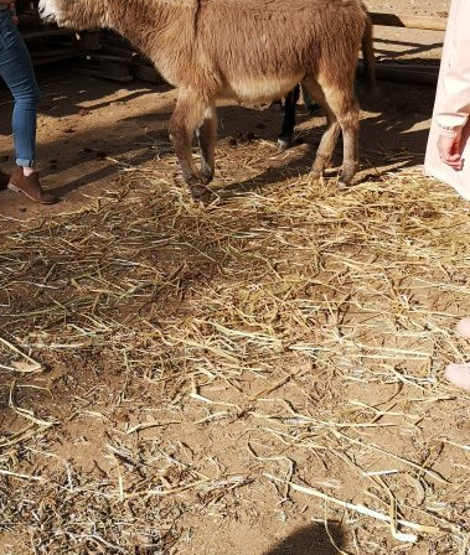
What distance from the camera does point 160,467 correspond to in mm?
3542

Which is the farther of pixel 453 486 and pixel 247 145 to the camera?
pixel 247 145

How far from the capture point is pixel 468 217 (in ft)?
18.8

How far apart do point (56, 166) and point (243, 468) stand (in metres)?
3.91

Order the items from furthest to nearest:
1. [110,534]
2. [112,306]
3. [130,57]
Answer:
[130,57]
[112,306]
[110,534]

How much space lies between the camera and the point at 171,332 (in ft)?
14.7

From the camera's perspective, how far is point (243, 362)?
4.24 meters

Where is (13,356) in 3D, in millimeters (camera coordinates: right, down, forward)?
(-1150, 405, 4301)

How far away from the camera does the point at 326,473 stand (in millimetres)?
3524

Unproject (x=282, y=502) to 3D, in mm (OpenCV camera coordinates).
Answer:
(182, 878, 3374)

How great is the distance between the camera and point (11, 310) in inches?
185

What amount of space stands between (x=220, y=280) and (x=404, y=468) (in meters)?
1.81

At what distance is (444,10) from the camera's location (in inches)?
438

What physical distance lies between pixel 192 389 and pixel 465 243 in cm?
227

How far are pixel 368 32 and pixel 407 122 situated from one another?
1.47 meters

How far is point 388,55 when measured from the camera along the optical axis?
9411 mm

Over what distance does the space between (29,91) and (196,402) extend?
2.91 metres

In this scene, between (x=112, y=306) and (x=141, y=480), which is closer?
(x=141, y=480)

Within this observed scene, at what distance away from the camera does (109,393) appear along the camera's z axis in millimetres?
4008

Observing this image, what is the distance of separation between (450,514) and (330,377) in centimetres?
100

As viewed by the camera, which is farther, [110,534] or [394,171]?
[394,171]

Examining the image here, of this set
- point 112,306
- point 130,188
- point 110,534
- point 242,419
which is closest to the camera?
point 110,534

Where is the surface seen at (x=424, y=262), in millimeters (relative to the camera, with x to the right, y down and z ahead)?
(1160, -101, 5163)
